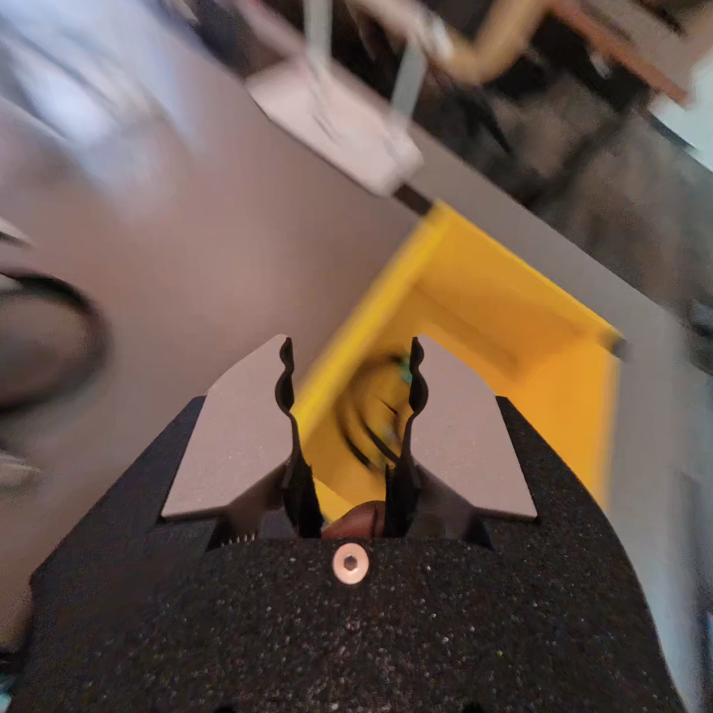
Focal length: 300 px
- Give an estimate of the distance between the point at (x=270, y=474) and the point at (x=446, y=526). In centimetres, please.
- 4.2 centimetres
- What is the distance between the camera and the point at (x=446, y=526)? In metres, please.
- 0.068 metres
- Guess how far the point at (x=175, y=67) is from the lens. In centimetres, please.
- 41.6 centimetres
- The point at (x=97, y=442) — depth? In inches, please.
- 9.2 inches
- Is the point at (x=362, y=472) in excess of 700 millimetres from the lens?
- no
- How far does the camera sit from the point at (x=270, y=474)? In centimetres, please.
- 6.8 centimetres
